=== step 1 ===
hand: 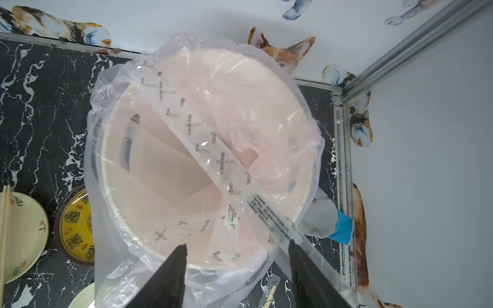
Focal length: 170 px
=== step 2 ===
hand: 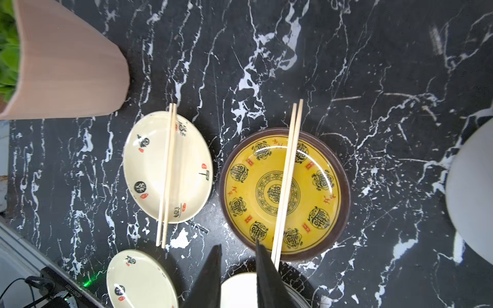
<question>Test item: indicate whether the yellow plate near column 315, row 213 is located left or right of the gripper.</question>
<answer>Right</answer>
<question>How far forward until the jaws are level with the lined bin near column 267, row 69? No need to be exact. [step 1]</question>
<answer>14 cm</answer>
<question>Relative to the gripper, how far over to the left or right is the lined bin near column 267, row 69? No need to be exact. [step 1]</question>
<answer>Right 3 cm</answer>
